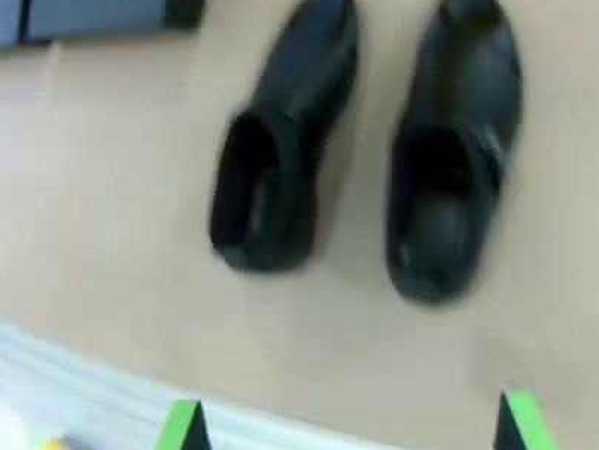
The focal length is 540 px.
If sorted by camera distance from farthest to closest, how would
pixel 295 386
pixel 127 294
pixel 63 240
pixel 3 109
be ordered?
pixel 3 109
pixel 63 240
pixel 127 294
pixel 295 386

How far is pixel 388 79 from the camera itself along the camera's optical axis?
45.6 centimetres

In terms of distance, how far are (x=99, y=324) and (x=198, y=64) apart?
29.2 centimetres

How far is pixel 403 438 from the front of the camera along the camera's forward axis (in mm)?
420

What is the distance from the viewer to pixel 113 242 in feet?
1.811

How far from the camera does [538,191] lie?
1.310 feet

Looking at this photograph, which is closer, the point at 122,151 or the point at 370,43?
the point at 370,43

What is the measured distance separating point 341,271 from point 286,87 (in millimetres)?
160

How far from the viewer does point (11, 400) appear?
793mm

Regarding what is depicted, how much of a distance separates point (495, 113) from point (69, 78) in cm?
49.8

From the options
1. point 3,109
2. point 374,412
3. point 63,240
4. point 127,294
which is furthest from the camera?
point 3,109

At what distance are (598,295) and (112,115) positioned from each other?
514mm

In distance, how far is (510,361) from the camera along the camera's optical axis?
0.394 meters

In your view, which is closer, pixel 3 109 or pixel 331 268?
pixel 331 268

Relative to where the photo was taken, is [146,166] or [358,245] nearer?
[358,245]

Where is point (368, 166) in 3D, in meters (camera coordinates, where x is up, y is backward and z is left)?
(0.050, -0.455, -0.058)

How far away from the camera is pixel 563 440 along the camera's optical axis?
36.9cm

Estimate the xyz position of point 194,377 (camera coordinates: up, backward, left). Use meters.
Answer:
(-0.145, -0.499, 0.103)

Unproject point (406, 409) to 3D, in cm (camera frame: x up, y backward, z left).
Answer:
(-15.1, -42.2, -8.7)

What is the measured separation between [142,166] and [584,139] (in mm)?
422

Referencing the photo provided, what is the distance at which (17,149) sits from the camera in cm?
63.5

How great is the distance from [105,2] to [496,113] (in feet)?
1.319

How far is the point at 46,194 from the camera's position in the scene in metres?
0.602
